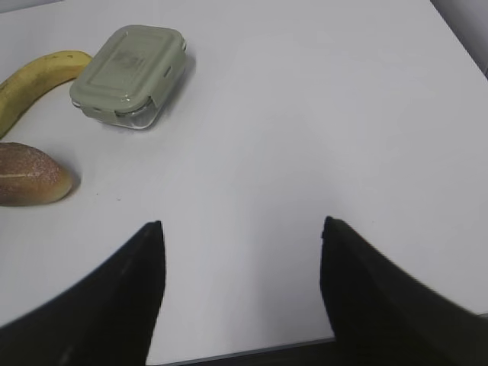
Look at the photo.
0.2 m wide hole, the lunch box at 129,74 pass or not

yes

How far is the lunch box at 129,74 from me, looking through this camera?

approximately 42.9 cm

